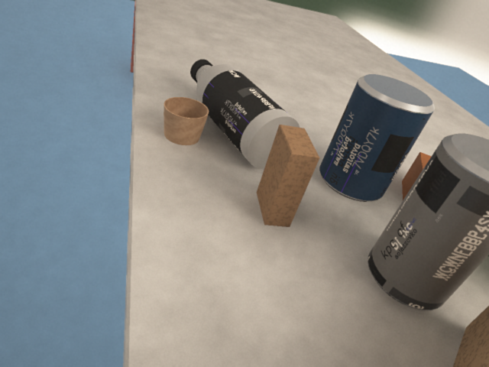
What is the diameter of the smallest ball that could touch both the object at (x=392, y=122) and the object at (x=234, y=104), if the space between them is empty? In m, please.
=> 0.03 metres
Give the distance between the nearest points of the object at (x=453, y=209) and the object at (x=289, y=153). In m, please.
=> 0.07 metres
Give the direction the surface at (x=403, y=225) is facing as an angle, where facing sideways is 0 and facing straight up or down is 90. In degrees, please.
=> 0 degrees
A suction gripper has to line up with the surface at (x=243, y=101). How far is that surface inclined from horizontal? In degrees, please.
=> 37 degrees
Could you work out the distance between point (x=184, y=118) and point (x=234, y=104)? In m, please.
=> 0.05 metres
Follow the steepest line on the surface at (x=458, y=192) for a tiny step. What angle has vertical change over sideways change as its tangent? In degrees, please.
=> 90 degrees
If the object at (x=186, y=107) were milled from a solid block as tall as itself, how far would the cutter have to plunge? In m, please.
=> 0.03 metres
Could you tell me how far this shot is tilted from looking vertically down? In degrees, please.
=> 55 degrees
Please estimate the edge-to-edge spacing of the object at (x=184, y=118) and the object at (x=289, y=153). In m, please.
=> 0.09 metres
